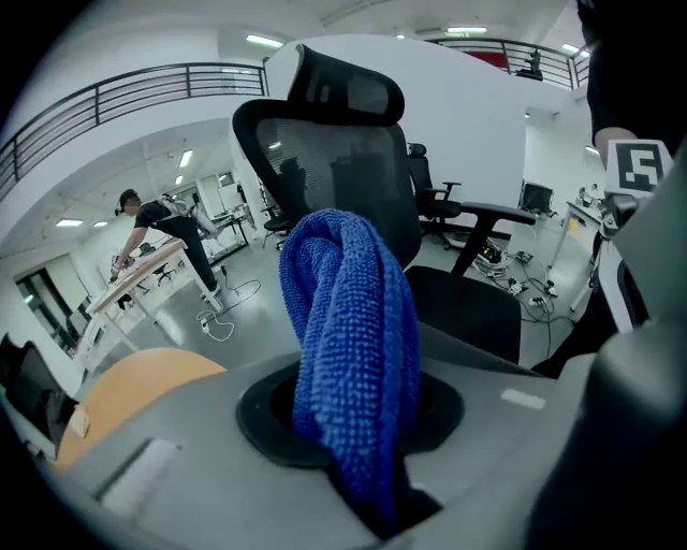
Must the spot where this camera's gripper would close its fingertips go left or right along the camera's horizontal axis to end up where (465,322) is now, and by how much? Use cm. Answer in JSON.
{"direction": "right", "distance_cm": 33.7}

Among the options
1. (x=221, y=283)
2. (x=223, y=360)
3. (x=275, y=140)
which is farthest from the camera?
(x=221, y=283)

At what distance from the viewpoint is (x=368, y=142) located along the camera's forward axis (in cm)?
35.2

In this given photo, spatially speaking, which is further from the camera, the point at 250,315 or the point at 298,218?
the point at 250,315

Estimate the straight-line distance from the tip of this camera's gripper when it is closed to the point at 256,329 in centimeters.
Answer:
138.7

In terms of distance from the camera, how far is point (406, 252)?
50.3cm

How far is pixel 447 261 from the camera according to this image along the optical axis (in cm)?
145.8

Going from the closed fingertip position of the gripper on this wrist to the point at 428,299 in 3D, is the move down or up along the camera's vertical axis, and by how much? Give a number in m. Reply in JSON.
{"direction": "down", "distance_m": 0.041}

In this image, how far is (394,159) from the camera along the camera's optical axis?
0.420m

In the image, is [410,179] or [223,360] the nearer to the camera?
[410,179]

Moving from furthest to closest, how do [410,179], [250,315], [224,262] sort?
[224,262] → [250,315] → [410,179]

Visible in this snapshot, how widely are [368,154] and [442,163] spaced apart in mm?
1962

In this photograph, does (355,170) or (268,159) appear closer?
(268,159)

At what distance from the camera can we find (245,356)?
1.003m

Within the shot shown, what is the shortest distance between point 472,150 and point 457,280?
1967mm

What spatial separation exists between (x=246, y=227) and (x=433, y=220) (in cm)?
339.2

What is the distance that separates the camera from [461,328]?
380 millimetres

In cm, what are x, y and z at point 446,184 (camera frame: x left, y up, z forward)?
(-124.3, 105.6, 166.6)

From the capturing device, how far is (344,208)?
0.327 metres

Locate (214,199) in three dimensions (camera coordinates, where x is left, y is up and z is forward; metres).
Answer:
(3.564, 1.926, 3.484)

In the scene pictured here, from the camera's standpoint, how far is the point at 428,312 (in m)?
0.445

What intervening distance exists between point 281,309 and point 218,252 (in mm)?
2220

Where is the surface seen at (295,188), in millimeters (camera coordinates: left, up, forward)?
(85, 140, 255)

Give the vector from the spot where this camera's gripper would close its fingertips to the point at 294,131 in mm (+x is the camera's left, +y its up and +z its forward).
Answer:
(99, 305, 123)

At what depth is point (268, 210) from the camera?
2063mm

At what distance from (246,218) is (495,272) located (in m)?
3.992

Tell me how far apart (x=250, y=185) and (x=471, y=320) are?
3.183 metres
